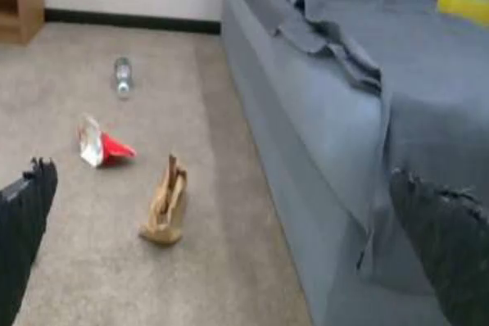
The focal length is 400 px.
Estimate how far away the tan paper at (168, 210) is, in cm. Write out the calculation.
True size ≈ 15.0 cm
Endpoints: (156, 242), (185, 171)
Size in pixels = √((185 − 156)² + (242 − 171)²) = 77 px
Distance from the camera = focal length × true size ÷ size in pixels = 400 × 15.0 ÷ 77 = 77.9 cm
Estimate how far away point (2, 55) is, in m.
1.469
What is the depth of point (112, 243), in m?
0.756
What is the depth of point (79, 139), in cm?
104.7
